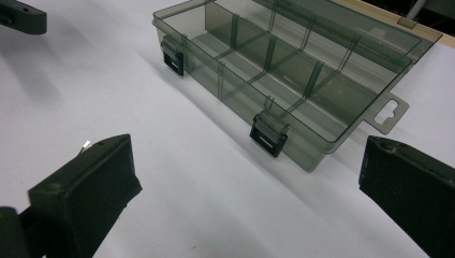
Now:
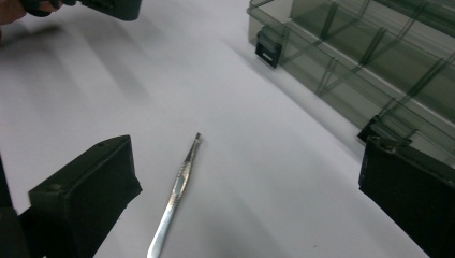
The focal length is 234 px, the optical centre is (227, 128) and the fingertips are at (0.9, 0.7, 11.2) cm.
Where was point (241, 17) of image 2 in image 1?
[153, 28]
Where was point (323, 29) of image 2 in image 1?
[231, 40]
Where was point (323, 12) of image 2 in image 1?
[230, 25]
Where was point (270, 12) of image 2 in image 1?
[178, 24]
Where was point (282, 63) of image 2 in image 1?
[190, 72]
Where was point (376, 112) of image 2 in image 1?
[259, 111]
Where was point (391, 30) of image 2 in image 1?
[294, 39]
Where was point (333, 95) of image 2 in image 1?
[235, 98]
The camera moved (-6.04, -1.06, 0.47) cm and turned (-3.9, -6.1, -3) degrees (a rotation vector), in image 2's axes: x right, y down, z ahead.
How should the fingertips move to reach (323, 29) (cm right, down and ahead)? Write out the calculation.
In image 1: (231, 40)
Lens distortion: small
Corrected for the turn = (231, 40) rotated by (3.9, 6.1, 3) degrees = (262, 21)
Shift in x = 262 - 323 = -61 px
Pixels from centre = 262 - 227 = 35 px
Depth = (focal length · move right - pixels from centre · move ahead) / shift = (234 · (-6.04) - 35 · 0.47) / (-61) = (-1413.36 - 16.45) / (-61) = -1429.81 / (-61) = 23.4 cm
Right of the camera = (x - centre x) · depth / focal length = (323 - 227) · 23.4 / 234 = 9.6 cm
Down from the camera = (y - centre y) · depth / focal length = (29 - 128) · 23.4 / 234 = -9.9 cm
Offset = (right, down, depth) - fingertips = (9.6, -9.9, 23.4) - (0.9, 0.7, 11.2) = (8.7, -10.6, 12.2) cm
Is that point where the fingertips would close? no
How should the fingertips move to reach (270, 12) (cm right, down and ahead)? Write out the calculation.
In image 1: (178, 24)
Lens distortion: small
Corrected for the turn = (178, 24) rotated by (3.9, 6.1, 3) degrees = (208, 4)
Shift in x = 208 - 270 = -62 px
Pixels from centre = 208 - 227 = -19 px
Depth = (focal length · move right - pixels from centre · move ahead) / shift = (234 · (-6.04) - (-19) · 0.47) / (-62) = (-1413.36 - (-8.93)) / (-62) = -1404.43 / (-62) = 22.7 cm
Right of the camera ≈ 4.3 cm
Down from the camera ≈ -11.3 cm
Offset = (right, down, depth) - fingertips = (4.3, -11.3, 22.7) - (0.9, 0.7, 11.2) = (3.4, -12.0, 11.5) cm
Is that point where the fingertips would close? no
